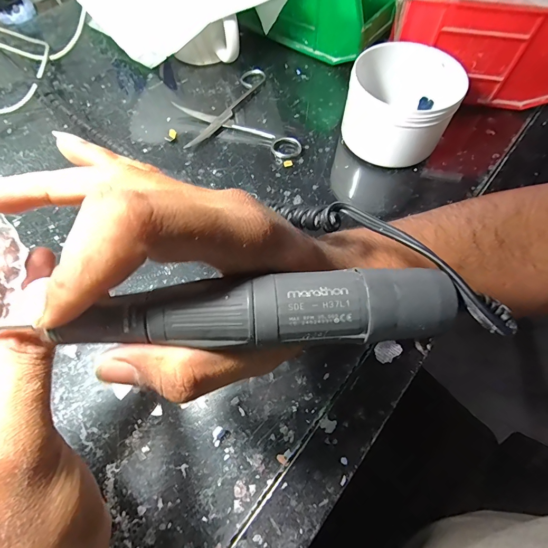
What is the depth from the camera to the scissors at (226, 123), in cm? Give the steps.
Opposite edges: (176, 107), (263, 71)
Physical size across the view ≈ 9.5 cm
Size in the image = sqrt((263 - 176)^2 + (107 - 71)^2) = 94 px
Focal length ≈ 330 px
Depth = focal length * physical size / size in the image = 330 * 9.5 / 94 = 33.4 cm
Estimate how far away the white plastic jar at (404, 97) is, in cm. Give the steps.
Opposite edges: (347, 93), (466, 93)
Physical size across the view ≈ 10.7 cm
Size in the image = 466 - 347 = 119 px
Depth = focal length * physical size / size in the image = 330 * 10.7 / 119 = 29.7 cm
